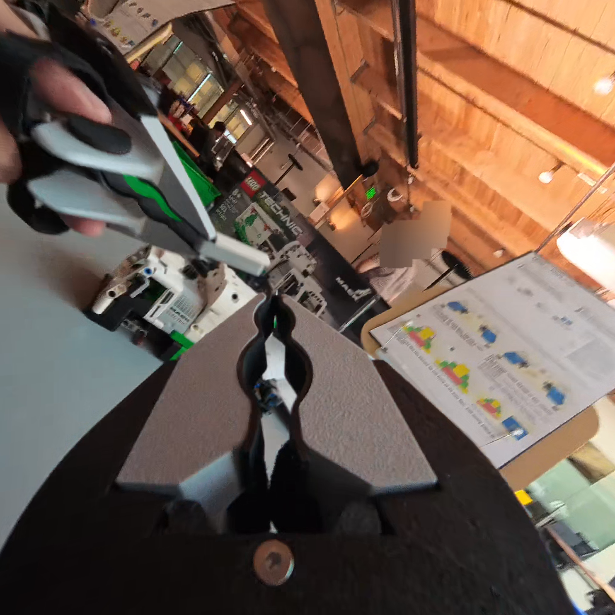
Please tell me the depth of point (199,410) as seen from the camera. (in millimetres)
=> about 76 millimetres
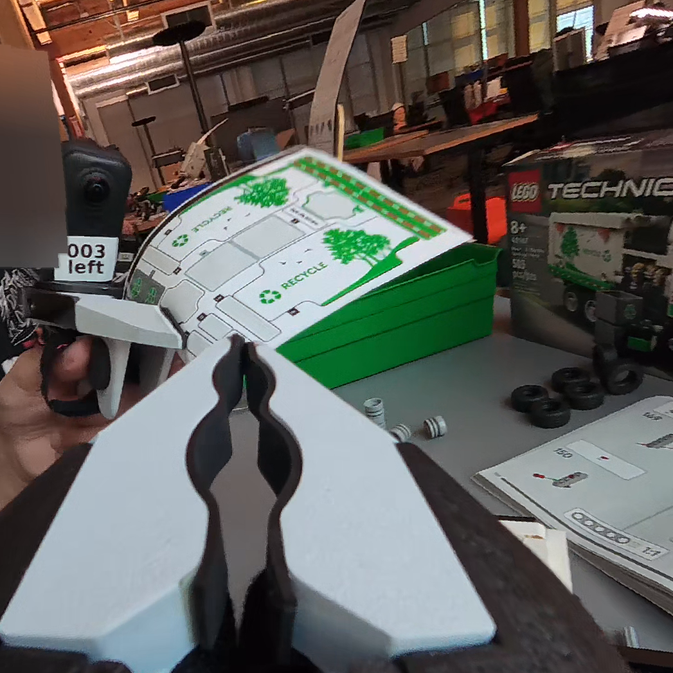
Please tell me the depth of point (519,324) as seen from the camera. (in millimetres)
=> about 640 millimetres
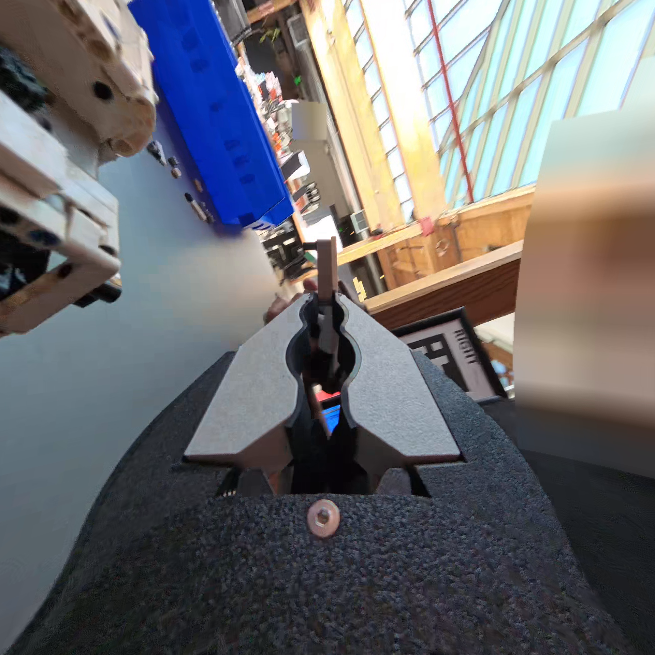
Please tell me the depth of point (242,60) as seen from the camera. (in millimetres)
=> about 3178 millimetres
